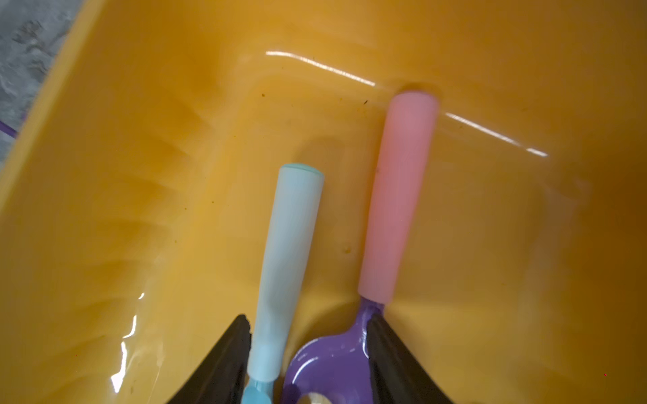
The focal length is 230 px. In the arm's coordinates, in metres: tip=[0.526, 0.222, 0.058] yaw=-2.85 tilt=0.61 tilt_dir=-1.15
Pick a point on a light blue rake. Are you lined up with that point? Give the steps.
Light blue rake: pixel (290, 262)
Spot straight below the gripper: (316, 305)
Error right in the image ≈ -0.011 m
Error up in the image ≈ 0.024 m
Image right, in the arm's axes = (cos(yaw), sin(yaw)) = (cos(-2.85), sin(-2.85)) = (-0.958, -0.287)
Image up, in the arm's axes = (-sin(yaw), cos(yaw)) = (0.287, -0.958)
Move = error right * image right + error up * image up = -0.011 * (-0.958, -0.287) + 0.024 * (0.287, -0.958) = (0.017, -0.020) m
New position = tip + move = (0.526, 0.222) + (0.017, -0.020) = (0.543, 0.202) m
Length of the move = sqrt(0.017^2 + (-0.020)^2) = 0.026 m
Lined up (within 0.02 m)? 0.026 >= 0.02, so no
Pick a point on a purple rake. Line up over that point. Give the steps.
Purple rake: pixel (395, 210)
Spot straight below the gripper: (316, 305)
Error right in the image ≈ 0.039 m
Error up in the image ≈ 0.048 m
Image right, in the arm's axes = (cos(yaw), sin(yaw)) = (cos(-2.85), sin(-2.85)) = (-0.958, -0.287)
Image up, in the arm's axes = (-sin(yaw), cos(yaw)) = (0.287, -0.958)
Move = error right * image right + error up * image up = 0.039 * (-0.958, -0.287) + 0.048 * (0.287, -0.958) = (-0.024, -0.057) m
New position = tip + move = (0.526, 0.222) + (-0.024, -0.057) = (0.502, 0.165) m
Length of the move = sqrt((-0.024)^2 + (-0.057)^2) = 0.062 m
Already lined up (within 0.02 m)? 0.062 >= 0.02, so no
